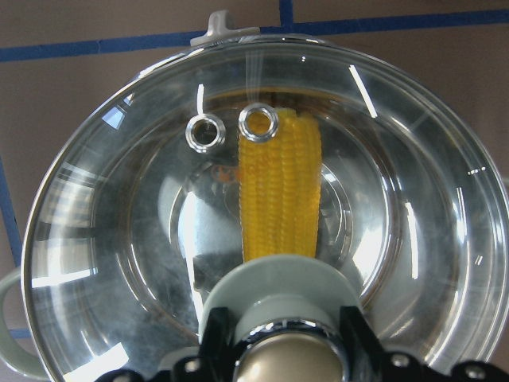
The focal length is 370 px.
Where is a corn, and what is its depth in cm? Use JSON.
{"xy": [278, 169], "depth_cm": 20.6}
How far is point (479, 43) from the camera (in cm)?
28.5
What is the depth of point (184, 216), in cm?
23.6
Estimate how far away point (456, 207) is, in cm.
18.6
